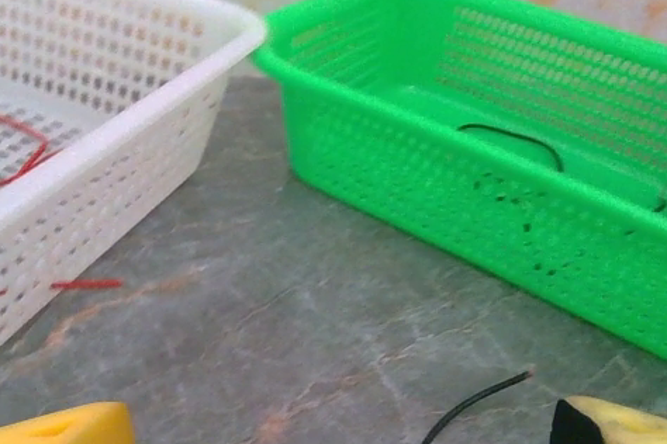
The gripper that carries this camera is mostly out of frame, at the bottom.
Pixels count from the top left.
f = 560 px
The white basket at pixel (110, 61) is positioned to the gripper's left.
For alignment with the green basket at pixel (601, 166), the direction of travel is right.
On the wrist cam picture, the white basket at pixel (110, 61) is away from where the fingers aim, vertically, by 0.9 centimetres up.
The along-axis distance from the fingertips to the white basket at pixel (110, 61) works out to 31.4 centimetres.
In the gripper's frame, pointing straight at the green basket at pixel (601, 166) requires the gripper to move down.
